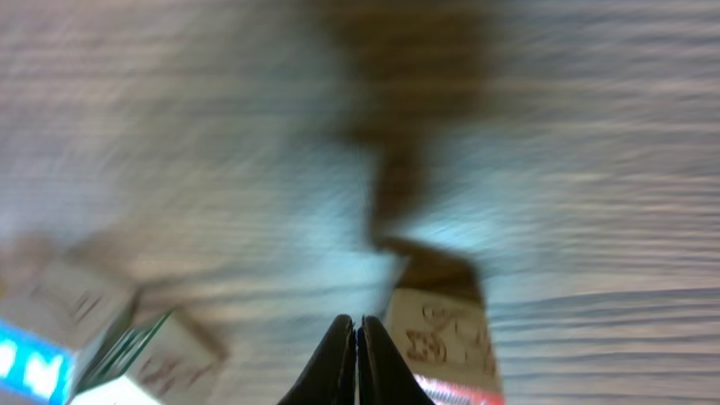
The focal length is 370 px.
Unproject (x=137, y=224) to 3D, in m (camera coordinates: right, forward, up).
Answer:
(-0.071, 0.117, -0.007)

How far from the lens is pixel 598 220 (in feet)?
0.316

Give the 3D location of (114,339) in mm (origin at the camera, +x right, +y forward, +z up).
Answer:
(-85, 127, -48)

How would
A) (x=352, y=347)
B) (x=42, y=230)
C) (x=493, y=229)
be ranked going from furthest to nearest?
1. (x=42, y=230)
2. (x=493, y=229)
3. (x=352, y=347)

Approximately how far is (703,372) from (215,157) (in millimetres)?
161

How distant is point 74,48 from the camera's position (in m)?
0.092

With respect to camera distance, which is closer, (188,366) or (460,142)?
(460,142)

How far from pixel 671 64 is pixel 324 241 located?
92 millimetres

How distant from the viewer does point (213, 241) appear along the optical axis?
11.7cm

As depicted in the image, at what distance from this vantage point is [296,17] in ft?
0.269

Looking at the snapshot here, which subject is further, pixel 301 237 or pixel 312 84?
pixel 301 237

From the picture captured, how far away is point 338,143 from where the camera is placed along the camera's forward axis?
95mm

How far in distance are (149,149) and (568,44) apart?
0.108m

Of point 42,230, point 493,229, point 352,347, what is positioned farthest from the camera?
point 42,230

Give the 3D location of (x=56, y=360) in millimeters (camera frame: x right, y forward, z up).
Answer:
(-89, 107, -47)

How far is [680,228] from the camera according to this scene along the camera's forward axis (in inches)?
3.73

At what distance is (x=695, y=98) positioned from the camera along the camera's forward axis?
0.080 meters

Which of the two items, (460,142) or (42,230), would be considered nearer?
(460,142)

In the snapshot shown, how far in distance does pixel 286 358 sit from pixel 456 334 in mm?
71

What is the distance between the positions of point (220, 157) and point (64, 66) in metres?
0.045

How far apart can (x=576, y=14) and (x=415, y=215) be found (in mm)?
58

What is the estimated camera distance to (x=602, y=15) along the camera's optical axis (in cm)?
7.5

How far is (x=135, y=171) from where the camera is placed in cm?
10.8
